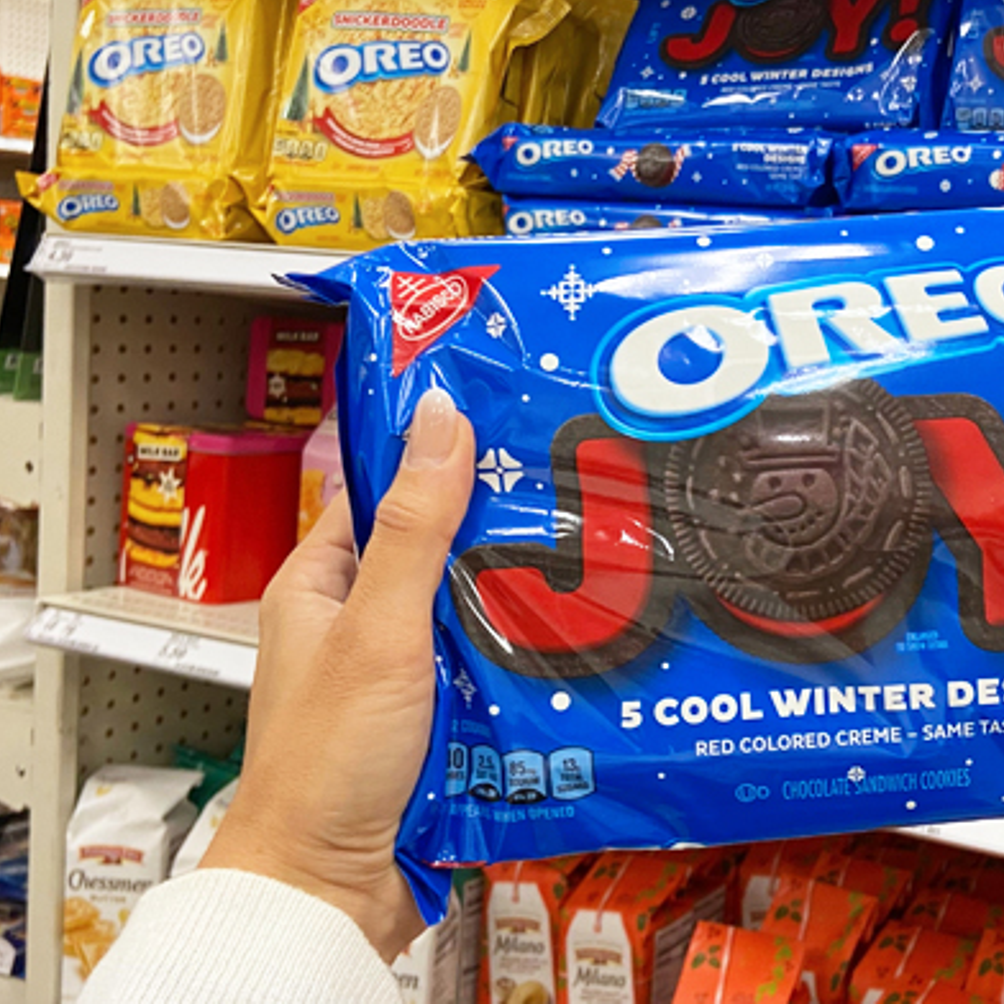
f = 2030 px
camera to the red package on shelf at (208, 510) distance pls
A rough figure will do. Somewhere near 145 cm.
Estimate the distance between the camera and pixel (434, 800). A rough figure will do. Looks like 89 cm.
Give the depth of pixel (713, 16) relative to the camera. A rough figure will do. It's 133 cm away.
Check the photo: how much farther is the yellow oreo package at (393, 106) than pixel (884, 375)? A rough figure will do. Just about 42 cm.
Please give distance of the yellow oreo package at (393, 106) from the red package on shelf at (208, 510). A rough figure will do. Roughly 33 cm in a straight line.
Checking: how far is pixel (434, 800) from pixel (884, 375)? A rough figure will do. Estimated: 27 cm.
Calculate the distance from pixel (697, 152) to pixel (713, 16). A rough figure will do. It comes to 15 cm.
